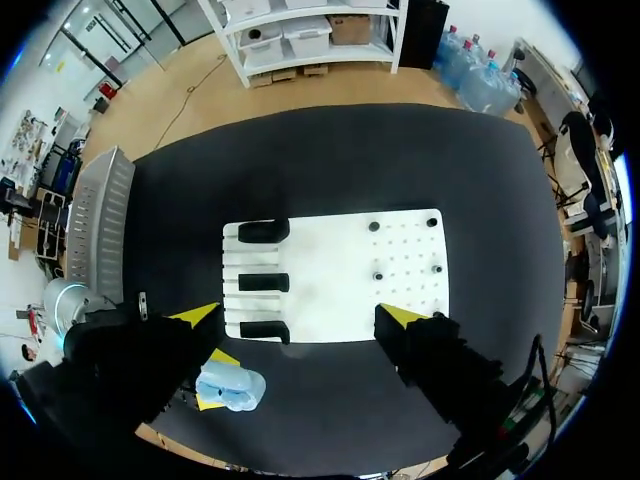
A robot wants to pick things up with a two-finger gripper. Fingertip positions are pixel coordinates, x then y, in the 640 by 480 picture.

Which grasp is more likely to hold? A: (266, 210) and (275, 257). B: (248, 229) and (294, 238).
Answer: A

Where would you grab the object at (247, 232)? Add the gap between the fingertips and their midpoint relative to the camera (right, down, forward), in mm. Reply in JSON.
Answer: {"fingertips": [[267, 253], [268, 215]], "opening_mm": 47, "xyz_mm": [-48, 1, 257]}

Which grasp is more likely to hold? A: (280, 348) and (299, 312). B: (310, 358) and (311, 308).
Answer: A

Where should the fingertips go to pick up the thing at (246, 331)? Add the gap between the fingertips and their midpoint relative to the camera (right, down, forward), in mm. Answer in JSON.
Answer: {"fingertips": [[268, 312], [269, 343]], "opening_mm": 42, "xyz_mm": [-46, 116, 237]}

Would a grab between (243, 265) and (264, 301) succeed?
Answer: Yes

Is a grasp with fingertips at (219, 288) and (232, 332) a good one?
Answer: No

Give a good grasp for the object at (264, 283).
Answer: [[267, 264], [269, 299]]

